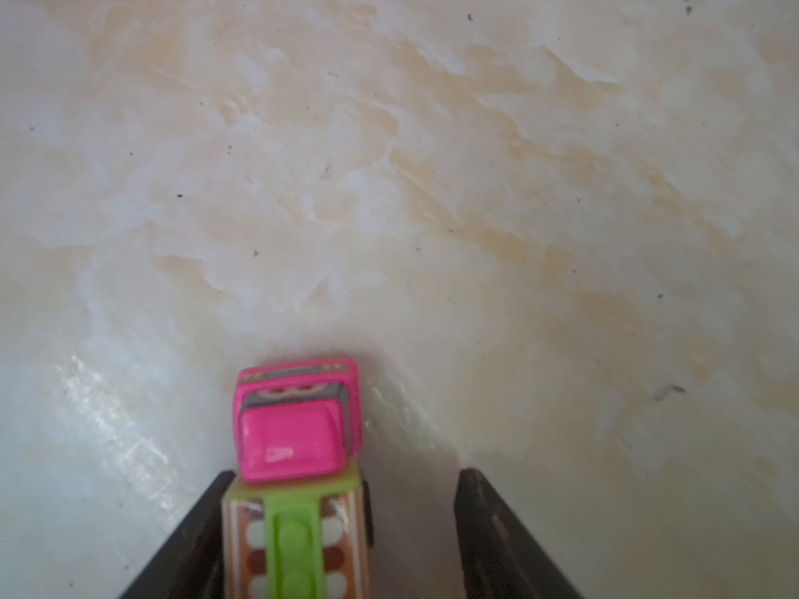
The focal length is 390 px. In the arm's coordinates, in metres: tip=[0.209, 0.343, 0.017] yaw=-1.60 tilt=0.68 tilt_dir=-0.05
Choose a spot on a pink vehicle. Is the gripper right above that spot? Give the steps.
Pink vehicle: at (298, 417)
Spot straight below the gripper: (344, 490)
Offset right in the image ≈ -0.010 m
Offset up in the image ≈ 0.019 m
Image right, in the arm's axes = (cos(yaw), sin(yaw)) = (cos(-1.60), sin(-1.60)) = (-0.029, -1.000)
Image up, in the arm's axes = (-sin(yaw), cos(yaw)) = (1.000, -0.029)
Move = offset right × image right + offset up × image up = -0.010 × (-0.029, -1.000) + 0.019 × (1.000, -0.029) = (0.019, 0.009) m
Goal = tip + move = (0.209, 0.343) + (0.019, 0.009) = (0.228, 0.352) m
Distance to move = √(0.019² + 0.009²) = 0.021 m
Lined up (within 0.02 m)? 0.021 ≥ 0.02, so no
